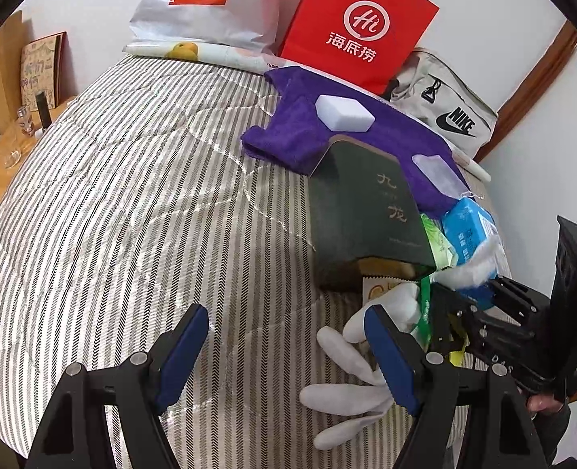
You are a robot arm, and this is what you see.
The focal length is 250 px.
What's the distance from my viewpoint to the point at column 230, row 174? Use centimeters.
21.9 centimeters
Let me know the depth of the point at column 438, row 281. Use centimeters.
17.0 centimeters
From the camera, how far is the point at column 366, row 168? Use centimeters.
18.9 centimeters
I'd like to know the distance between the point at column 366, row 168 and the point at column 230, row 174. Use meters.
0.119 meters
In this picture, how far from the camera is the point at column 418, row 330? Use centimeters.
14.4 centimeters
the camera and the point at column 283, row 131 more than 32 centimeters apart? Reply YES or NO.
NO
